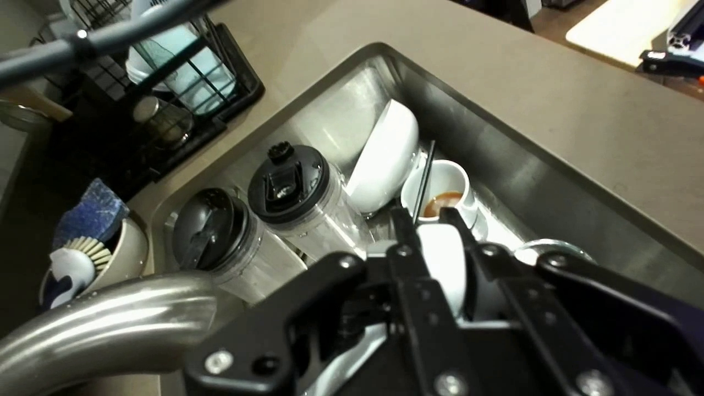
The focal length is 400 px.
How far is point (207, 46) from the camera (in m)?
0.605
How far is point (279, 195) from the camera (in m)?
0.438
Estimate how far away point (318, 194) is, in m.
0.420
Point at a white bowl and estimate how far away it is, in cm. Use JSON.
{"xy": [387, 160], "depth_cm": 51.5}
